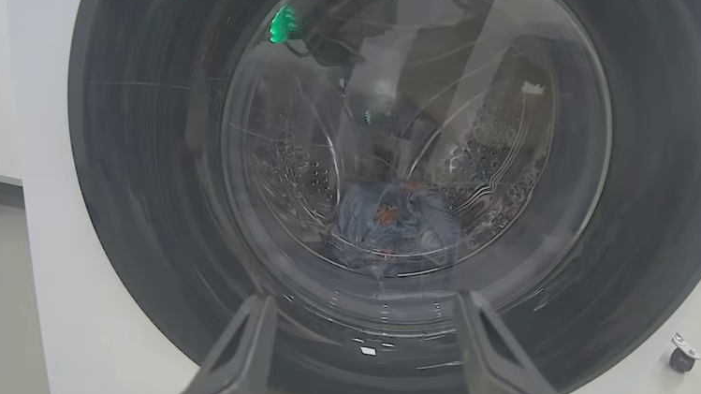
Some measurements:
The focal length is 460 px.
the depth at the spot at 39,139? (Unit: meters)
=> 0.289
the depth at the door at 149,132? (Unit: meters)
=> 0.286
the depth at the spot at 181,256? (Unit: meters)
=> 0.323
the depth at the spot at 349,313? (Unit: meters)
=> 0.374
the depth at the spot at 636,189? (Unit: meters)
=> 0.324
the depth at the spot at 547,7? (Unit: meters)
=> 0.287
